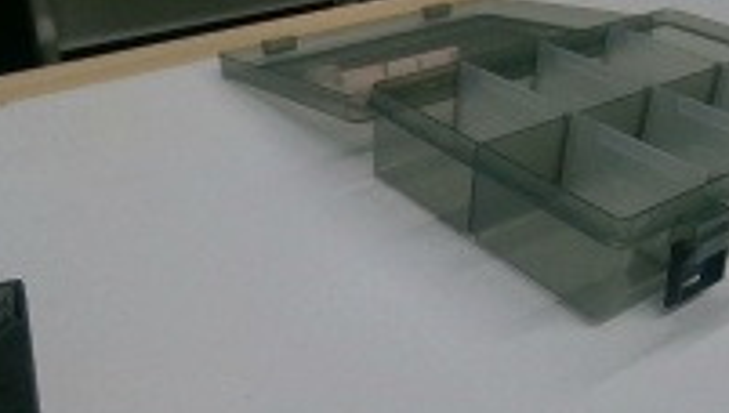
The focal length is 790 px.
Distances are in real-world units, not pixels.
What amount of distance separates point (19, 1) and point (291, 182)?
1.31m

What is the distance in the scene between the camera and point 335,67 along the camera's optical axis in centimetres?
44.1

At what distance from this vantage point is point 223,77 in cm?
43.3

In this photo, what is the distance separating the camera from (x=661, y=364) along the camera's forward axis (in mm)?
245

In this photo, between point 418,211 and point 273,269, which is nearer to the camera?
point 273,269

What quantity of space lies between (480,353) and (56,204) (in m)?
0.18

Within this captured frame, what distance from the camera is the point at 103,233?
30.2 cm

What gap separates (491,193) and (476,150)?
0.02 m

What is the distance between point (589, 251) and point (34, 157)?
24.5cm

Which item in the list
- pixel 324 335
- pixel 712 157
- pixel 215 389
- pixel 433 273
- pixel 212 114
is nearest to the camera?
pixel 215 389

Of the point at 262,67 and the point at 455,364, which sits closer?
the point at 455,364

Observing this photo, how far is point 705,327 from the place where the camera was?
0.853 feet

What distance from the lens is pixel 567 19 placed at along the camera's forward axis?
512mm

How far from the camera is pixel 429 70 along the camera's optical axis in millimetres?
344

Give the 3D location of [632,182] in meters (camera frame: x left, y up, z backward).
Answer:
(-0.097, 0.008, -0.288)

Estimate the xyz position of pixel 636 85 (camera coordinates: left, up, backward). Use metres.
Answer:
(-0.114, 0.051, -0.336)

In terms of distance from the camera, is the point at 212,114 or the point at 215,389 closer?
the point at 215,389

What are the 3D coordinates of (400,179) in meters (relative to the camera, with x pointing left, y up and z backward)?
(-0.015, 0.011, -0.329)

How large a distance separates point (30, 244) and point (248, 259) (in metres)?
0.08

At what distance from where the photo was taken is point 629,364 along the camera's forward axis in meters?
0.24

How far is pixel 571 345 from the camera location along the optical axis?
0.826 ft

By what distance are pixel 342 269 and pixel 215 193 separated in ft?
0.25

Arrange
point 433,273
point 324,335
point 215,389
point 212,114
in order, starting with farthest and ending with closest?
1. point 212,114
2. point 433,273
3. point 324,335
4. point 215,389
